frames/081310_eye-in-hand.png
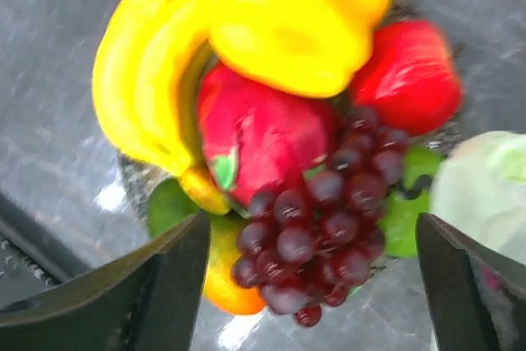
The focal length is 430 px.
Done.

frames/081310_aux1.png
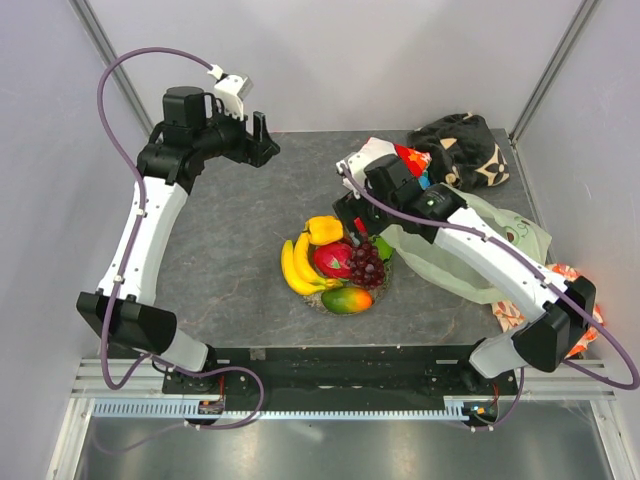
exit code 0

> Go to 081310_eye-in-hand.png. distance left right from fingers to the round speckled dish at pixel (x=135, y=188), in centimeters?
left 14.5
